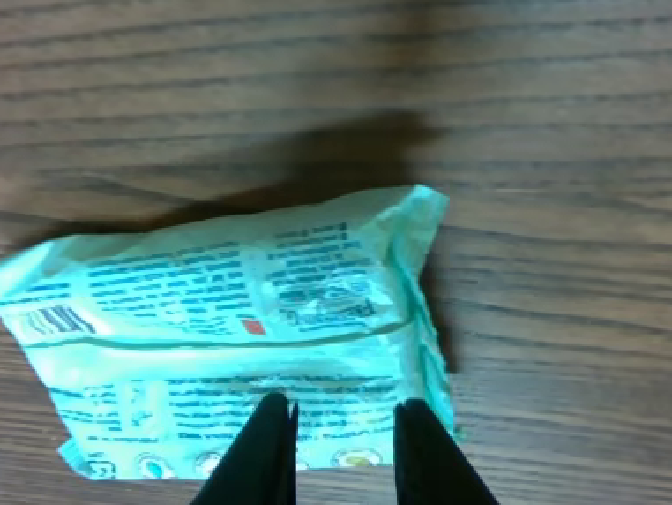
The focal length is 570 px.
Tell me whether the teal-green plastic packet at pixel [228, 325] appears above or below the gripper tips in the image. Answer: above
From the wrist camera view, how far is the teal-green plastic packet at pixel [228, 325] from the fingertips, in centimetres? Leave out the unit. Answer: 5.4
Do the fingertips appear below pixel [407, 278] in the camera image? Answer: yes
